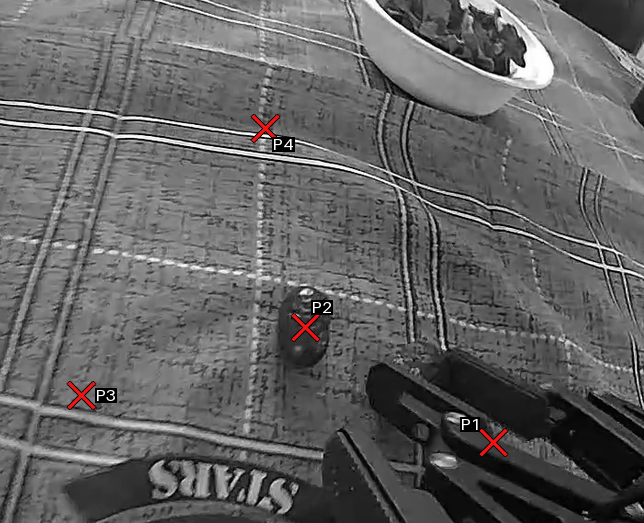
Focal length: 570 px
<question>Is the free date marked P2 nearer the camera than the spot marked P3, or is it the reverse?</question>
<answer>The spot marked P3</answer>
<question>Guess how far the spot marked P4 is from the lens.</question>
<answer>Roughly 0.284 m</answer>
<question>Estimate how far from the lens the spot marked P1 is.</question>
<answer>Roughly 0.147 m</answer>
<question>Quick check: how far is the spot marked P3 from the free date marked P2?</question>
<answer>Roughly 0.082 m</answer>
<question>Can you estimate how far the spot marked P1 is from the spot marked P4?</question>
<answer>Roughly 0.195 m</answer>
